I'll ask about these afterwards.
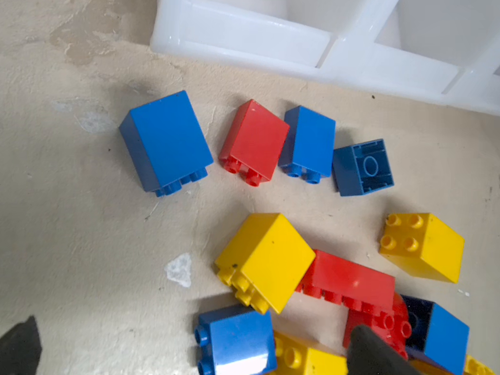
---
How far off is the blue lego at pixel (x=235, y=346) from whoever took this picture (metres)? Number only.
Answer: 0.181
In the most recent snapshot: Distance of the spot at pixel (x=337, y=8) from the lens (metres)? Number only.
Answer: 0.198
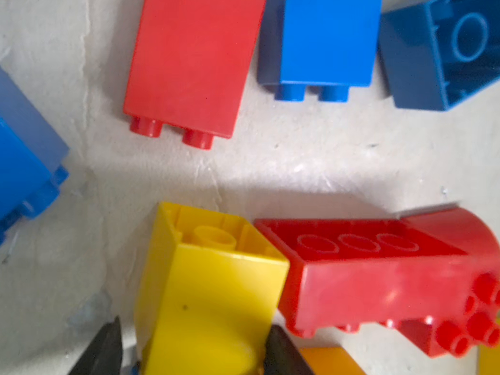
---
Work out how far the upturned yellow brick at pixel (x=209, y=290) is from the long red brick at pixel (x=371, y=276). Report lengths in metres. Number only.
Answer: 0.050
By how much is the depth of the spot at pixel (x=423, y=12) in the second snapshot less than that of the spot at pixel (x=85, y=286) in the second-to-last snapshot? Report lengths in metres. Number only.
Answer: 0.056
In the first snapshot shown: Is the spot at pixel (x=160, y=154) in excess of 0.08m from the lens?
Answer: yes
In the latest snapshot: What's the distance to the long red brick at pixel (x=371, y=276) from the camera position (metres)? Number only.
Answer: 0.105
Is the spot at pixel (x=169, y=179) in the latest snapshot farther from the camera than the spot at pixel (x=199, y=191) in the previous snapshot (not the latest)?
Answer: no
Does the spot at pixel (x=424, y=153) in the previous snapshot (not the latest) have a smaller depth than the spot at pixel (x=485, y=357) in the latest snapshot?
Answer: no
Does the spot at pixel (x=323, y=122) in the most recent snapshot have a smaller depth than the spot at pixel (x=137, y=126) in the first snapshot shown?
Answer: yes
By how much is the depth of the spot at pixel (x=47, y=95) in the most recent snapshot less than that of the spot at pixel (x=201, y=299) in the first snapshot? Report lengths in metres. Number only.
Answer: 0.106
